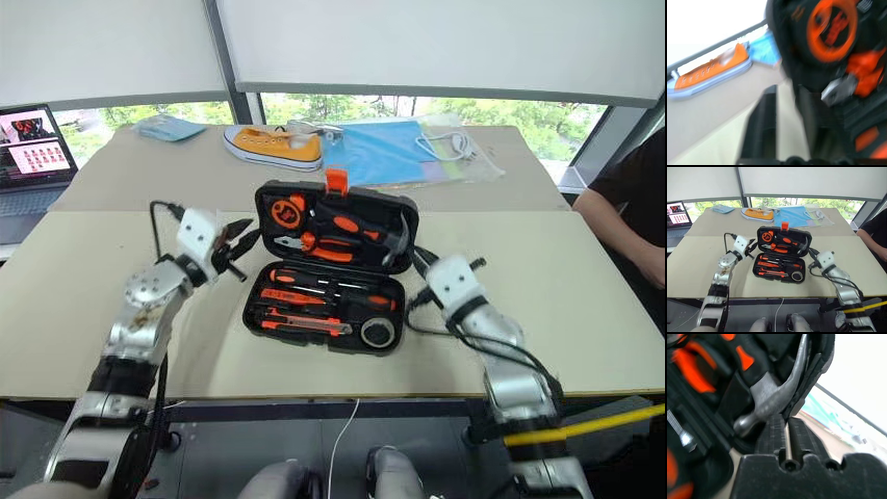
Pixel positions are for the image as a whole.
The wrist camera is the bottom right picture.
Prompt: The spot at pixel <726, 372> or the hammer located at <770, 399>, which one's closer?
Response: hammer located at <770, 399>

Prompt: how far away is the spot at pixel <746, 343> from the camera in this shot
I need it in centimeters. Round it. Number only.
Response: 14

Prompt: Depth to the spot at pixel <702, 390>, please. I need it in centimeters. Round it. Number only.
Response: 16

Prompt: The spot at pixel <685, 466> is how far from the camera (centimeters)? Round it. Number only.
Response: 12

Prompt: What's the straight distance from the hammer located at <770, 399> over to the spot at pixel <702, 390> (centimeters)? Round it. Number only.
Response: 9

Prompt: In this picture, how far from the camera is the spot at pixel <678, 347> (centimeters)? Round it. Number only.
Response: 17

